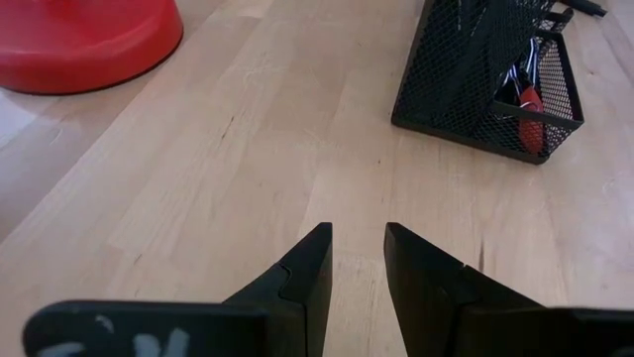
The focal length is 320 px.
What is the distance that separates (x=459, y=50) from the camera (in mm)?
187

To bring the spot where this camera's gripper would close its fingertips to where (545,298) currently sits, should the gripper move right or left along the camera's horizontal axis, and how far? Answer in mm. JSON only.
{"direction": "right", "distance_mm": 105}

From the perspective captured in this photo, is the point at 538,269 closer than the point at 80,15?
Yes

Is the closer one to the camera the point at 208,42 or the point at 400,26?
the point at 208,42

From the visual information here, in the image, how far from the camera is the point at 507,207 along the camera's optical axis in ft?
0.639

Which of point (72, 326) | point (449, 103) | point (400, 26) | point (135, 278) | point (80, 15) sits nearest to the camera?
point (72, 326)

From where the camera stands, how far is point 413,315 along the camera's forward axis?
0.253 ft

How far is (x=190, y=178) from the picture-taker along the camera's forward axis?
190 millimetres

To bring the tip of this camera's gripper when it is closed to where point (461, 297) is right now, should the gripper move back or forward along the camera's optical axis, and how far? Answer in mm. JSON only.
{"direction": "back", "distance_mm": 51}

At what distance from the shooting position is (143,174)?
19.0cm

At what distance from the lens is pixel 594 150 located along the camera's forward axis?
9.03 inches

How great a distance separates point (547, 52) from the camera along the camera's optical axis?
0.246 metres

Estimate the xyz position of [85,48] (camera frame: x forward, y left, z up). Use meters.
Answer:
(0.215, 0.159, 0.090)

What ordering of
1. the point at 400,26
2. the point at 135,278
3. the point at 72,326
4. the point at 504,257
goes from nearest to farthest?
1. the point at 72,326
2. the point at 135,278
3. the point at 504,257
4. the point at 400,26

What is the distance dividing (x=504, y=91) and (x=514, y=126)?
3.5cm

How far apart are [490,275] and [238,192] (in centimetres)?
14.6

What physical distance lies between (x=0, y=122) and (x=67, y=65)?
0.178 feet

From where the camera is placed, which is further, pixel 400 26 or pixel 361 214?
pixel 400 26

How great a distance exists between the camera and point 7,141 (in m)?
0.196

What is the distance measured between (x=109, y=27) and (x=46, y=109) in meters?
0.073

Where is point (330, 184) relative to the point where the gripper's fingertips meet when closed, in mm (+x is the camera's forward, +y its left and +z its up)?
(86, 4, 17)

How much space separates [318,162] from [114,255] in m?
0.122

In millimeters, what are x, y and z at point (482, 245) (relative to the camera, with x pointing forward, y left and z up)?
(178, -91, -36)

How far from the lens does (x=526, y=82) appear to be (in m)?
0.230

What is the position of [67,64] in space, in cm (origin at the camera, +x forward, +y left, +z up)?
(21.2, 16.8, 7.8)

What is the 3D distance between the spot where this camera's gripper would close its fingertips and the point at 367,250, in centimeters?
6.6
